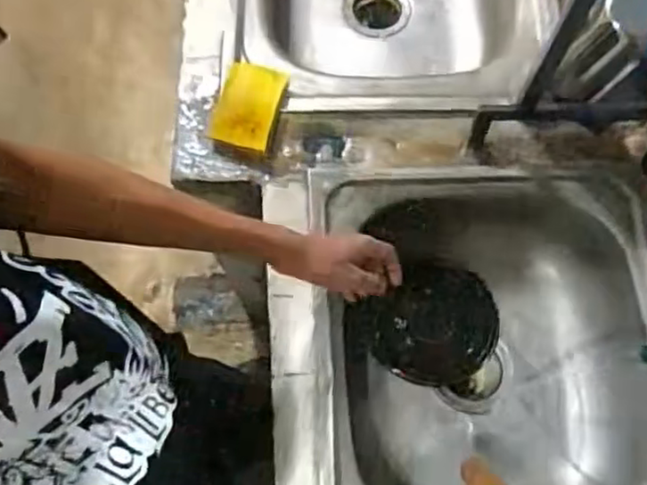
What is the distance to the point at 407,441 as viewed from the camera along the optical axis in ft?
2.55

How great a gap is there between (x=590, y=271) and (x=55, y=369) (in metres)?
0.68

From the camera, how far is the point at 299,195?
0.78m

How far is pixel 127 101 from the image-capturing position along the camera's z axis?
166.6 centimetres

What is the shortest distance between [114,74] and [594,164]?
131.5 cm

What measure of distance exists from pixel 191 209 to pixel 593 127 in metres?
0.52

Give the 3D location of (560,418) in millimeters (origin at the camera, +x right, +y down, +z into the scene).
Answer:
(289, 215, 796)

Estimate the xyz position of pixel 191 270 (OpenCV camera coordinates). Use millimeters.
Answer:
(-310, 66, 1527)

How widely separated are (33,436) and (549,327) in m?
0.64

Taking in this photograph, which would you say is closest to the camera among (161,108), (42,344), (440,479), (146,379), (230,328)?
(42,344)

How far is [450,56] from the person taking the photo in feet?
3.39

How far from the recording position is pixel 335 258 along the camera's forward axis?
2.068 ft

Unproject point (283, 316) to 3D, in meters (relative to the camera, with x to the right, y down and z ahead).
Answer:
(-0.045, 0.083, 0.733)

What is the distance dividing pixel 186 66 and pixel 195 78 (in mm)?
22

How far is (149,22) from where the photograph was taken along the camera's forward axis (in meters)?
1.74

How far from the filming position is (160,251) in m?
1.53

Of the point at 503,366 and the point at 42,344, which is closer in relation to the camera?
the point at 42,344

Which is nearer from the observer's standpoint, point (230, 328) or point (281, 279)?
point (281, 279)

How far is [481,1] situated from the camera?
3.327 feet

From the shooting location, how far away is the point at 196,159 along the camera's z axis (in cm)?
81.0

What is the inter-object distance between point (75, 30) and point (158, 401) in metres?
1.64

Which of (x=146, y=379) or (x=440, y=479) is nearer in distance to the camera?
(x=146, y=379)

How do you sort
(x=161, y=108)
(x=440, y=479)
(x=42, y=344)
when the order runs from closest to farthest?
(x=42, y=344)
(x=440, y=479)
(x=161, y=108)
